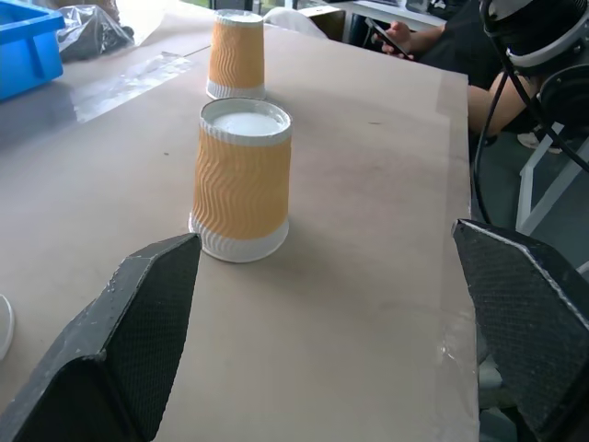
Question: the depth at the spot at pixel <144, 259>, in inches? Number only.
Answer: 3.0

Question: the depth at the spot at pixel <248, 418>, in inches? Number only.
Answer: 6.4

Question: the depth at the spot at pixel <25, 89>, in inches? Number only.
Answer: 14.0

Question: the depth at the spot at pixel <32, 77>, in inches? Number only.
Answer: 14.1

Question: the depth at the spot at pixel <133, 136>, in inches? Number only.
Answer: 13.1

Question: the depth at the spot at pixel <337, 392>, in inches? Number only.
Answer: 7.1

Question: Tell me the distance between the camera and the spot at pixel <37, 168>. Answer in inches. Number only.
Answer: 10.9

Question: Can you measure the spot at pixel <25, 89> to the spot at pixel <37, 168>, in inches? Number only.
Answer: 5.5

